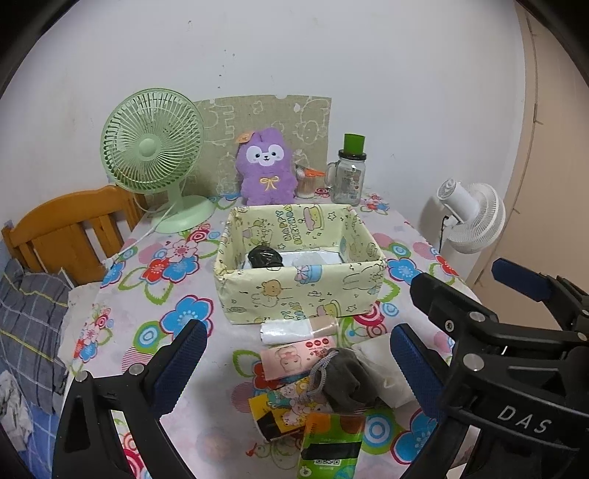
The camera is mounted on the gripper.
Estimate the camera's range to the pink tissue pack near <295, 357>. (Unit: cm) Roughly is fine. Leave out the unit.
25
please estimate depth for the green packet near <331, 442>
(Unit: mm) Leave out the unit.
147
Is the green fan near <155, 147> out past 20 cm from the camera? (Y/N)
Y
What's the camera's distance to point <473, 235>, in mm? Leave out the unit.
601
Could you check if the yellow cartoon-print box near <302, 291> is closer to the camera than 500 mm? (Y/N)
Y
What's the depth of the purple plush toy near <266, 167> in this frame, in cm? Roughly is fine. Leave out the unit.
50
